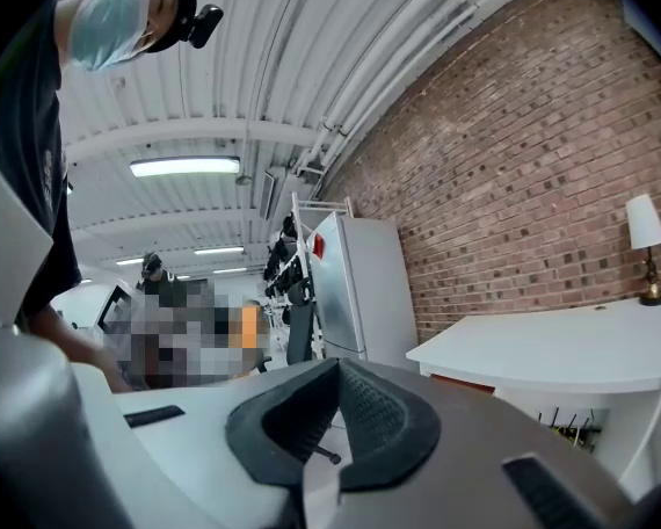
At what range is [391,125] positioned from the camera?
4.190 ft

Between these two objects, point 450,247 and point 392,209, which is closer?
point 450,247

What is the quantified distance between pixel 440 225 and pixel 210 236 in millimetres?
4633

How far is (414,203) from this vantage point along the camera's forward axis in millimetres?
1202

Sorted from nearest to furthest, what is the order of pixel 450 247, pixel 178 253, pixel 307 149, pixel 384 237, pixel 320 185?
pixel 450 247
pixel 384 237
pixel 307 149
pixel 320 185
pixel 178 253

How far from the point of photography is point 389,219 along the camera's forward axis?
145.9 centimetres

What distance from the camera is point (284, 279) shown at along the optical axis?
77.95 inches

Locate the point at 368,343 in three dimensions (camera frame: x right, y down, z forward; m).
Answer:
(0.223, 0.475, 0.970)

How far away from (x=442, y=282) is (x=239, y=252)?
15.263 feet

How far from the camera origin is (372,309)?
1.037m

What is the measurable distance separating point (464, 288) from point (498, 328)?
37.5cm

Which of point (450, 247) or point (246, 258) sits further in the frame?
point (246, 258)

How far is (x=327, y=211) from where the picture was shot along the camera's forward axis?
1.718m

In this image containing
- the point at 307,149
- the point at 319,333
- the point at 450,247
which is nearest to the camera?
the point at 450,247

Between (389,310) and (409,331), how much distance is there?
26.9 cm

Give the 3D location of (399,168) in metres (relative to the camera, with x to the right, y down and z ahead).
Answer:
(0.559, -0.792, 1.282)

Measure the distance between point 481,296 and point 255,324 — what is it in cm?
115.8

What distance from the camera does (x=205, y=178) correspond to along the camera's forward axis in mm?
2155

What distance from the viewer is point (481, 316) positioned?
797 mm

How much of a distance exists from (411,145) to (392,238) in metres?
0.761

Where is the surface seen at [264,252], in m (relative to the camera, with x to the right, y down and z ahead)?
(-1.848, -0.349, 4.788)

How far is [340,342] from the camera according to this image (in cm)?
110.2
